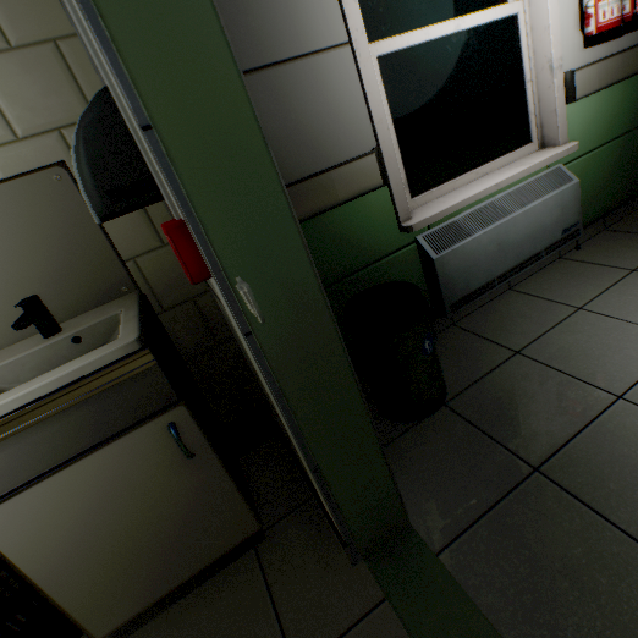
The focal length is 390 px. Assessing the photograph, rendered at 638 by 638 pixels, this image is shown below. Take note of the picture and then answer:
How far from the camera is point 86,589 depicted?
131 cm

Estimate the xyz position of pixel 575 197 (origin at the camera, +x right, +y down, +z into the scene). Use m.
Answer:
(1.64, -0.78, 2.35)

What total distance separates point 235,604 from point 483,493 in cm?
95

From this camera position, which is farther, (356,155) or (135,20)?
(356,155)

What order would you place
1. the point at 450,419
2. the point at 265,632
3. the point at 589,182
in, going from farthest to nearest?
the point at 589,182, the point at 450,419, the point at 265,632

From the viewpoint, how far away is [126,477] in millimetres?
1255

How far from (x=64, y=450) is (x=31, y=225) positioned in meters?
0.81

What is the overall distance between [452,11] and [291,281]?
2.06 metres

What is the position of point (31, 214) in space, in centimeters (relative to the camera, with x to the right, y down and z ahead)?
(-101, -37, 143)

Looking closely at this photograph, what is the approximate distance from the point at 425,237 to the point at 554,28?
1.42 m

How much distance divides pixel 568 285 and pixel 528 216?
501mm

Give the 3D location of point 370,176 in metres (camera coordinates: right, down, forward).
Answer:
(0.26, -0.69, 1.84)

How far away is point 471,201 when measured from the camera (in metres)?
2.06

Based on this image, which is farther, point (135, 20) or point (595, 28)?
point (595, 28)

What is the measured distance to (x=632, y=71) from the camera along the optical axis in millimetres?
2347

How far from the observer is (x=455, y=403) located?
72.1 inches

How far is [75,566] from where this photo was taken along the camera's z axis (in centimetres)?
128

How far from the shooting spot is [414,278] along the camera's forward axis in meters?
2.19

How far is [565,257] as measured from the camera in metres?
2.60

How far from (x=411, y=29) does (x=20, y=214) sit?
77.9 inches

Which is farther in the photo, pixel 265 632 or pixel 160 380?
pixel 265 632

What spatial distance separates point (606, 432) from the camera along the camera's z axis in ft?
4.71

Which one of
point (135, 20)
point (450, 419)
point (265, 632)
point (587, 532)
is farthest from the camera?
point (450, 419)
